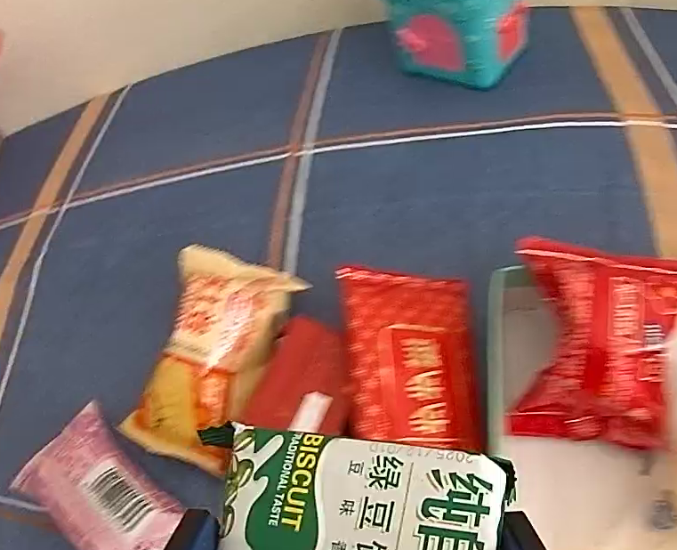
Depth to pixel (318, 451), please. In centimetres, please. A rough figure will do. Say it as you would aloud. Eleven centimetres
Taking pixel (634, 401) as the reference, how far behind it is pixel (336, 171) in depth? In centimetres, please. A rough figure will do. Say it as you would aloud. Fifteen centimetres
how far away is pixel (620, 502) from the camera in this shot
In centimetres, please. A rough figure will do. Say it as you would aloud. Eighteen centimetres
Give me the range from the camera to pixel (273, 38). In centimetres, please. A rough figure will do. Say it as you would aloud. Forty-four centimetres
